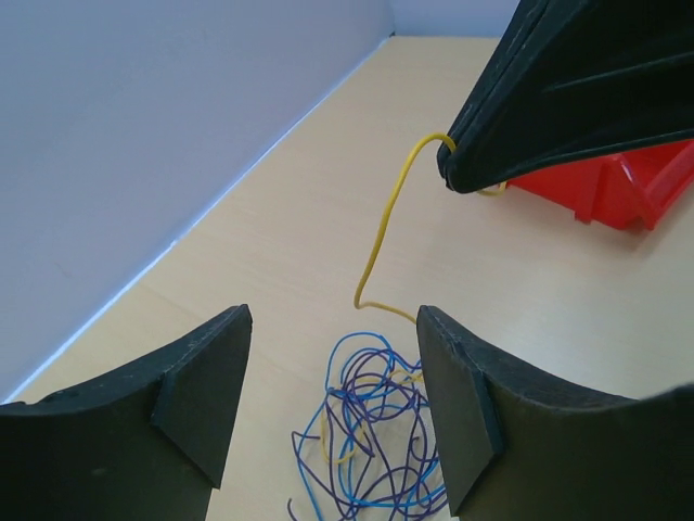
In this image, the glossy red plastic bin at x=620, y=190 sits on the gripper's right.
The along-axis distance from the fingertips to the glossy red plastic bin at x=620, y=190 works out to 17.7 cm.
